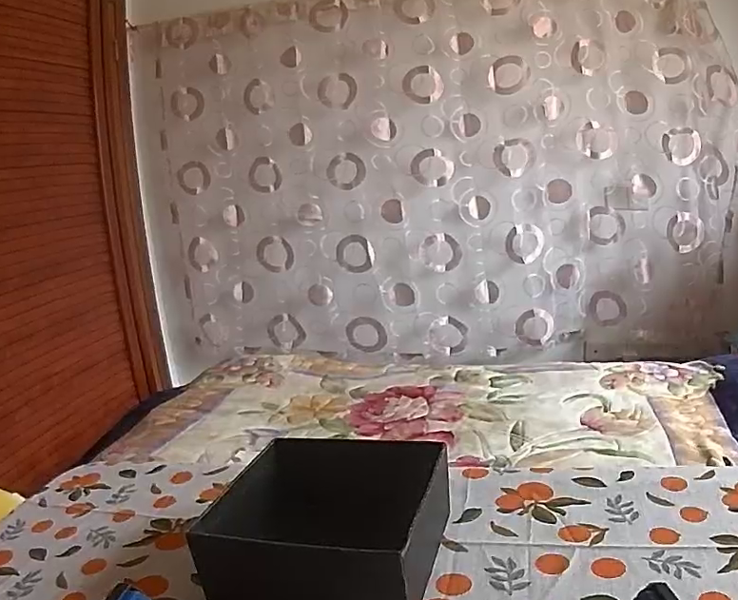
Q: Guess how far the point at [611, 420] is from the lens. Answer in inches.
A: 44.1 in
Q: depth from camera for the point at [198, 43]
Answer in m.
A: 2.238 m
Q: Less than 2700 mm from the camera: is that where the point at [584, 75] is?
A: yes
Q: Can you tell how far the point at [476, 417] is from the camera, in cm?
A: 120.9 cm
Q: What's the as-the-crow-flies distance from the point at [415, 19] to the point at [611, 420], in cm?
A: 166.1 cm
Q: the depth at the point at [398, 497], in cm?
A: 38.4 cm
